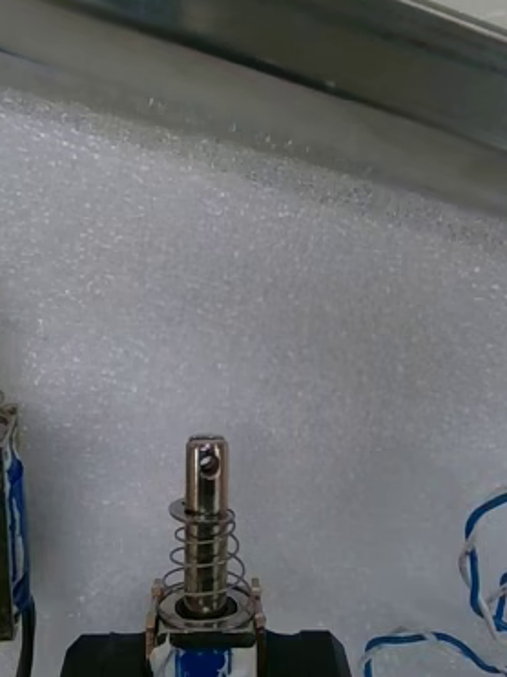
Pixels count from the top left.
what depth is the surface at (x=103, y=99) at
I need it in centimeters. Its depth is about 9.7 cm.
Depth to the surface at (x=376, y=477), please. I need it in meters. Looks like 0.122 m.
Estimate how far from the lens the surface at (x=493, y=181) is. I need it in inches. 3.6 in or so.
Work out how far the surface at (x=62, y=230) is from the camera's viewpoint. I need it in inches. Depth: 4.0 in.
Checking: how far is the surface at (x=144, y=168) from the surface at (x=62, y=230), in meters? They're about 0.015 m apart.
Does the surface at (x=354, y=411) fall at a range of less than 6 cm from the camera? Nope
